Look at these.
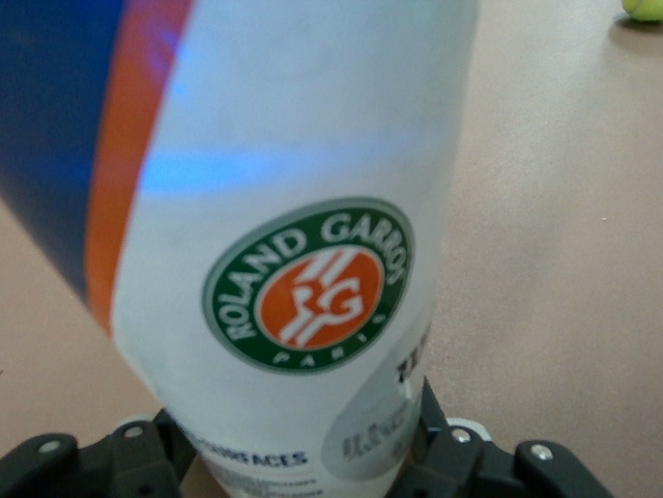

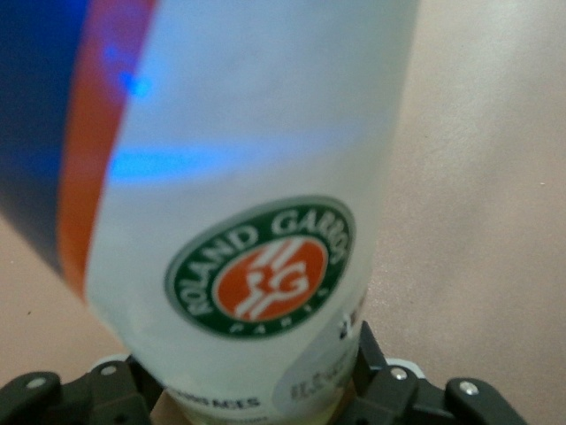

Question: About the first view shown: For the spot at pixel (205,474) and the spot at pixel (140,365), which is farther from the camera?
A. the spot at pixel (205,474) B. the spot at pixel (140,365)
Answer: A

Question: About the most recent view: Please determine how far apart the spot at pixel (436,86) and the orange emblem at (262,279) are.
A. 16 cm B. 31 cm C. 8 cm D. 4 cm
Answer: B

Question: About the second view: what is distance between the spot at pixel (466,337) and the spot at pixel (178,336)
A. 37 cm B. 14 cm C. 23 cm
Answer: B

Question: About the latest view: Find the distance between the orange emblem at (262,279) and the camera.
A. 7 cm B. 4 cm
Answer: A

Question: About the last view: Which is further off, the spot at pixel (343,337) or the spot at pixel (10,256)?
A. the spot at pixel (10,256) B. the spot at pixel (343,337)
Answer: A

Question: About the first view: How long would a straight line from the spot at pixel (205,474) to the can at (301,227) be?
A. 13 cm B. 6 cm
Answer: A

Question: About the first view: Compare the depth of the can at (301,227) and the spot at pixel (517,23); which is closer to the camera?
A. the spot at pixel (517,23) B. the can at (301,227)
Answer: B

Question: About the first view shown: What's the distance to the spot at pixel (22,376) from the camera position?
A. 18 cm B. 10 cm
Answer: A

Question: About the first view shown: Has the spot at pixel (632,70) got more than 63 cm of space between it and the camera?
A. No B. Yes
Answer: A

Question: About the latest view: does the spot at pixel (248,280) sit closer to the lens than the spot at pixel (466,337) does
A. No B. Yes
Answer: B

